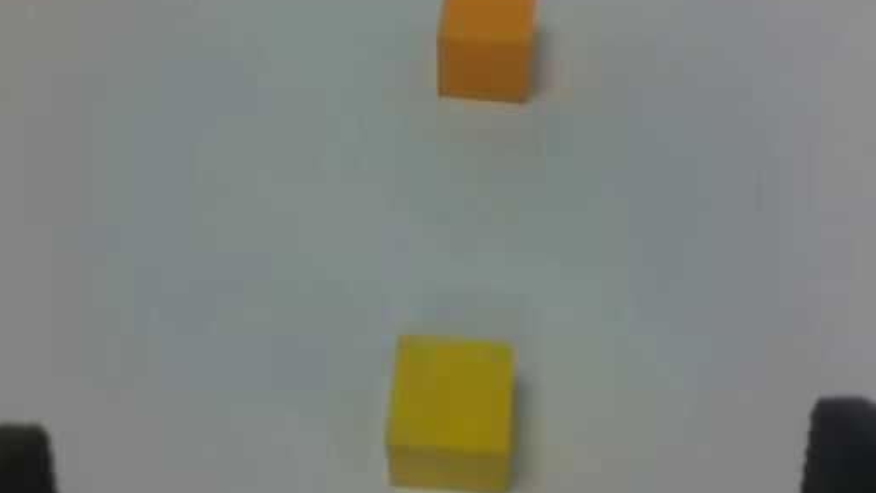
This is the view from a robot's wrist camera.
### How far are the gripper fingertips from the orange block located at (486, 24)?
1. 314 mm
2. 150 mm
1

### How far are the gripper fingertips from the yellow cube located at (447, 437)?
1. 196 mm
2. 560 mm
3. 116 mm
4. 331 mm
1

